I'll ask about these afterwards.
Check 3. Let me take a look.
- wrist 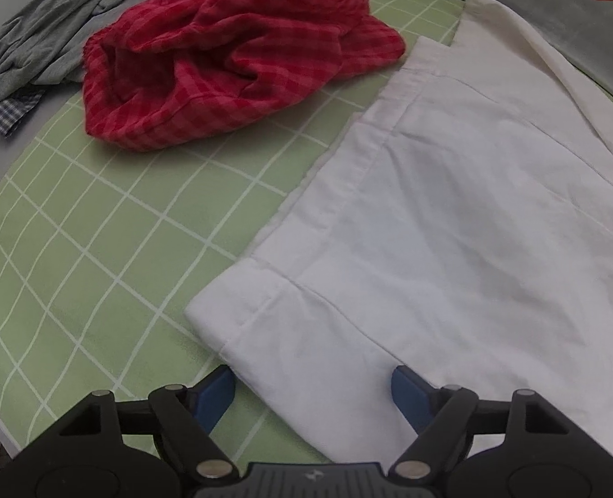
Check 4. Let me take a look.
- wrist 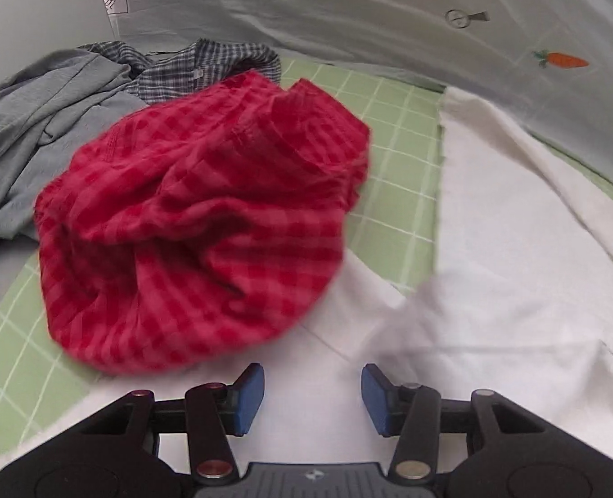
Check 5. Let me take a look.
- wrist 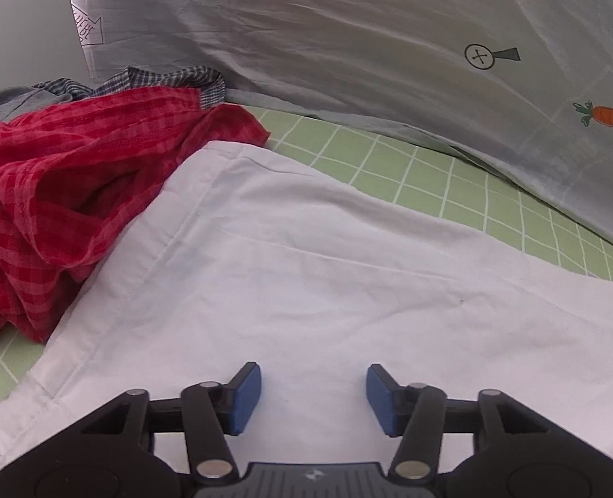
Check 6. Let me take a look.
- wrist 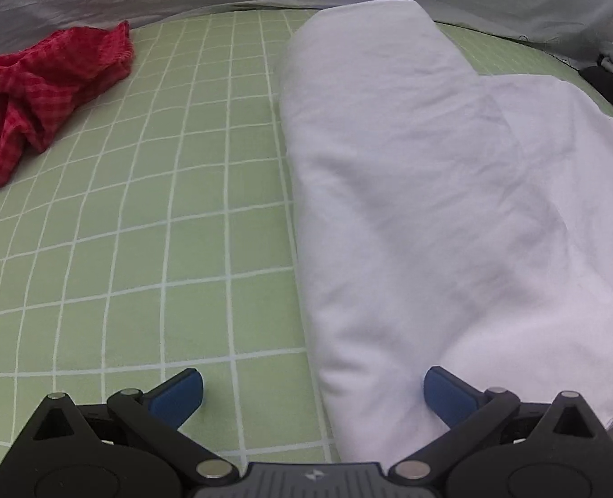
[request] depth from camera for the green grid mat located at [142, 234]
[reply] 8.0 inches
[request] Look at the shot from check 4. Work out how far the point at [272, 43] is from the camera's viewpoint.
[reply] 14.9 inches
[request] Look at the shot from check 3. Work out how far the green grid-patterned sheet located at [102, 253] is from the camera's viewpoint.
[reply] 7.0 inches
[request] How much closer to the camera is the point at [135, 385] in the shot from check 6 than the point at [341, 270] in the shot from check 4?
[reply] 2.6 inches
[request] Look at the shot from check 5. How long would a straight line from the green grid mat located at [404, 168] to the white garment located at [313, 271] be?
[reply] 5.6 inches
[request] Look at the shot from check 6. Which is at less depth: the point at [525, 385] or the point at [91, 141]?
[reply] The point at [525, 385]
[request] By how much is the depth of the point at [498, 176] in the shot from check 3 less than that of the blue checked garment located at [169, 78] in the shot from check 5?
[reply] 5.5 inches
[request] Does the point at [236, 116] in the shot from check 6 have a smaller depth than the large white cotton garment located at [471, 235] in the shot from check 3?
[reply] Nope
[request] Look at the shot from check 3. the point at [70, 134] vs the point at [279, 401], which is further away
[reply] The point at [70, 134]
